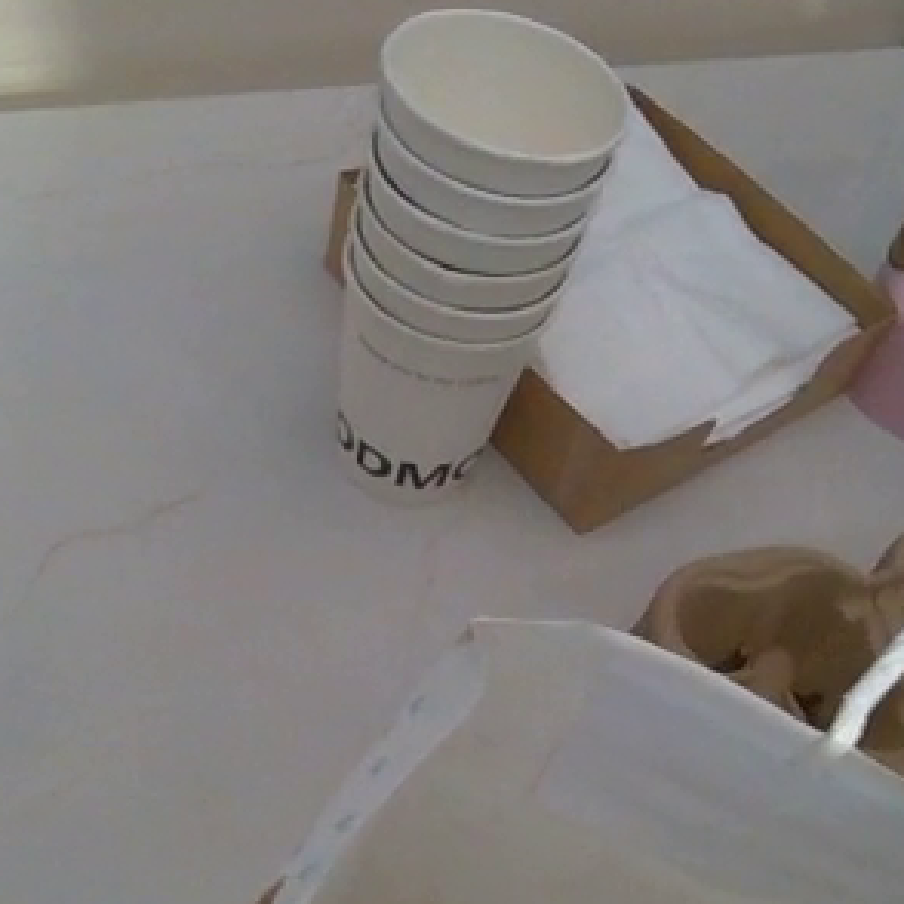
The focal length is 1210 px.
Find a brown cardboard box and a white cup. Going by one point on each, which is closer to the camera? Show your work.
Brown cardboard box: pixel (567, 462), depth ~ 54.0 cm
White cup: pixel (499, 99), depth ~ 40.7 cm
Depths: 40.7 < 54.0
Answer: white cup
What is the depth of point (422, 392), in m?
0.479
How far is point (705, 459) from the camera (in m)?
0.582
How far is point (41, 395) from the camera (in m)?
0.541
